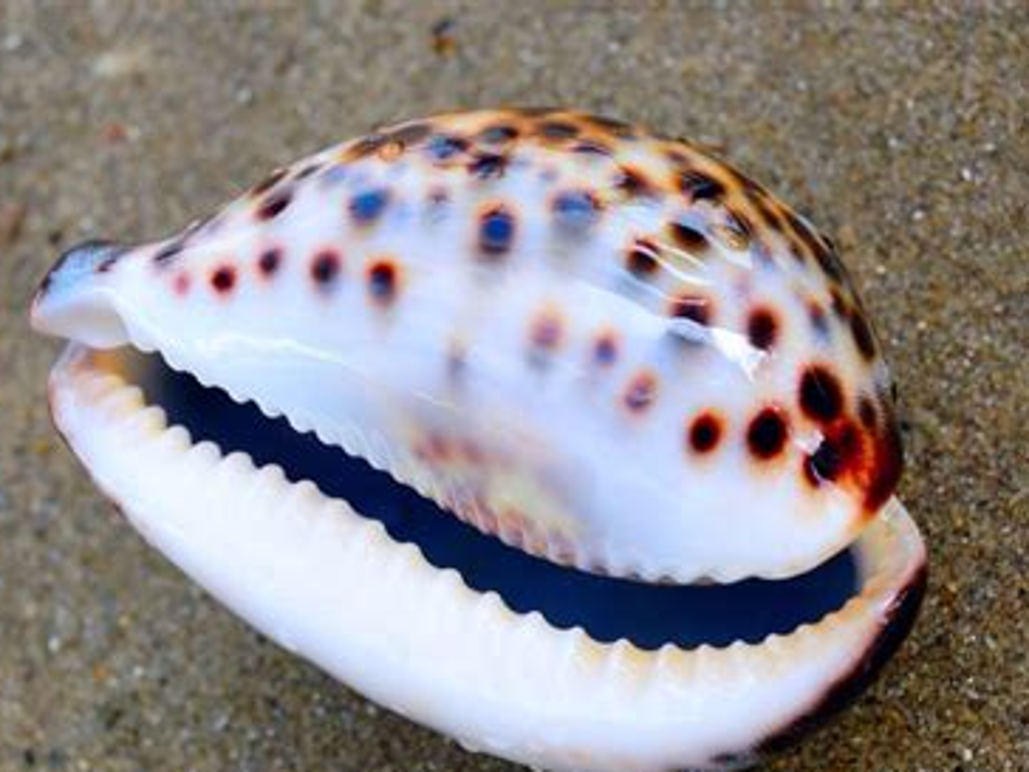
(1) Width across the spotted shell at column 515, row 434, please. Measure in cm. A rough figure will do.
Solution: about 5 centimetres
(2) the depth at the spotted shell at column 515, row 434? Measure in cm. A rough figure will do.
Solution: about 21 centimetres
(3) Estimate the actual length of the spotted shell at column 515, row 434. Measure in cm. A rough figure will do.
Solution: about 8 centimetres
